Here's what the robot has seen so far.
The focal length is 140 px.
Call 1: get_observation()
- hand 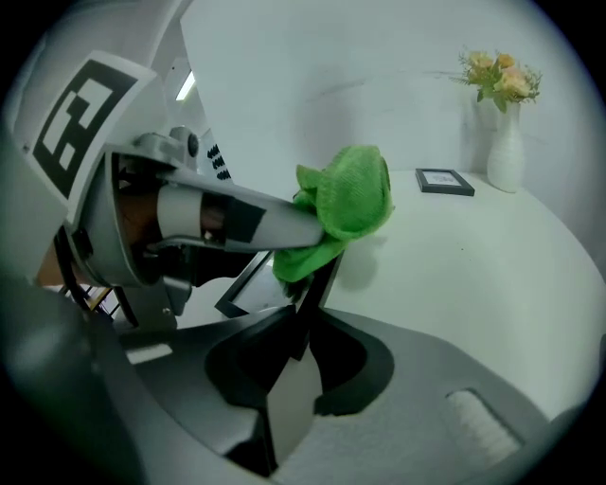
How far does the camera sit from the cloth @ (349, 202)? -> roughly 8.0 centimetres
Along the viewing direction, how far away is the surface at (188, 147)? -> roughly 8.9 centimetres
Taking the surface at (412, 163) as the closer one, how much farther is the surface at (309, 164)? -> roughly 16.7 centimetres
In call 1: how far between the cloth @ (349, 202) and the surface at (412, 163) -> roughly 44.1 centimetres
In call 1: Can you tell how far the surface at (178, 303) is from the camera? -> roughly 8.4 centimetres
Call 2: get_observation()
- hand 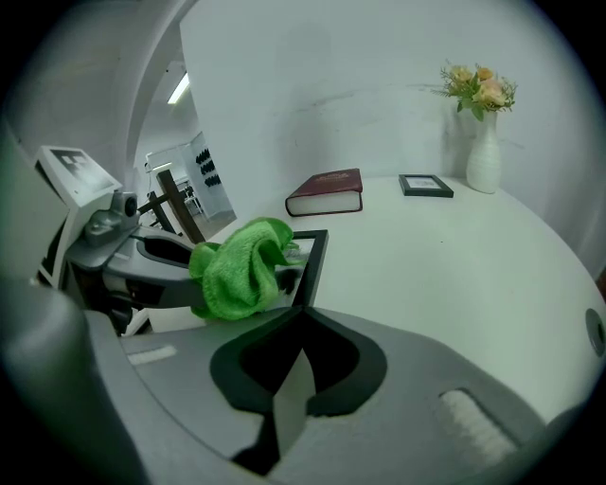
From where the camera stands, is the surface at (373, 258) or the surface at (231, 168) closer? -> the surface at (373, 258)
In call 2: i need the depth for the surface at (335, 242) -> roughly 20.3 centimetres
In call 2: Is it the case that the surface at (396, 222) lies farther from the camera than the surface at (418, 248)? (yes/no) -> yes
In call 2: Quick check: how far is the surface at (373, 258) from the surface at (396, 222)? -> roughly 9.5 centimetres
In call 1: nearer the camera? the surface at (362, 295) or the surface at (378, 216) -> the surface at (378, 216)
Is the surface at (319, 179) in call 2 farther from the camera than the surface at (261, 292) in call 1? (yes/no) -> yes
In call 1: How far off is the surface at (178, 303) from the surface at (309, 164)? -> roughly 54.8 centimetres
